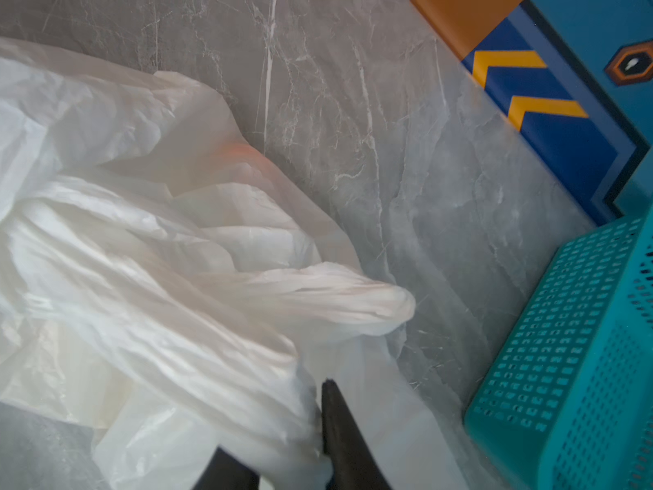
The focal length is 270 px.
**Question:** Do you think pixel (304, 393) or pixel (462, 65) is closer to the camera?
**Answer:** pixel (304, 393)

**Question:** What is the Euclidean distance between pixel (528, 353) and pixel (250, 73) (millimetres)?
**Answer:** 403

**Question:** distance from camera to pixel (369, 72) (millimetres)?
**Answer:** 358

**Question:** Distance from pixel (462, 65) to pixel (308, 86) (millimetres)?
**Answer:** 250

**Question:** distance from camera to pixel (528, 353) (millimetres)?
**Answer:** 309

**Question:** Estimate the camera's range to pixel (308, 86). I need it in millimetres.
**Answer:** 321

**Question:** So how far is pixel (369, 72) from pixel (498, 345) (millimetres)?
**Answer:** 349

